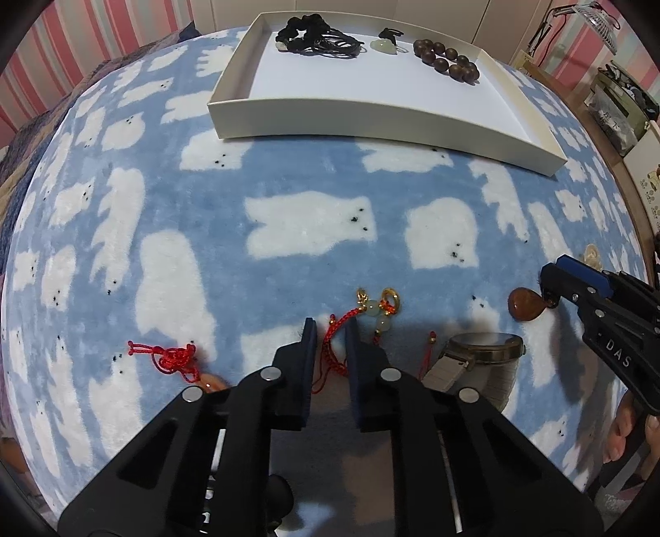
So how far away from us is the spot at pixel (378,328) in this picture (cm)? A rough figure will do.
13 cm.
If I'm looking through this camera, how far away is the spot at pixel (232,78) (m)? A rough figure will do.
0.16 m.
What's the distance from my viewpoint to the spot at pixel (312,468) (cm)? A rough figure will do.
10 cm.
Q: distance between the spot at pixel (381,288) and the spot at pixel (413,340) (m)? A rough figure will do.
0.03 m.
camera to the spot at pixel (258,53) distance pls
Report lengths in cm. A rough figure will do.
20 cm.
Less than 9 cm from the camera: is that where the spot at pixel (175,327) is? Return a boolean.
False
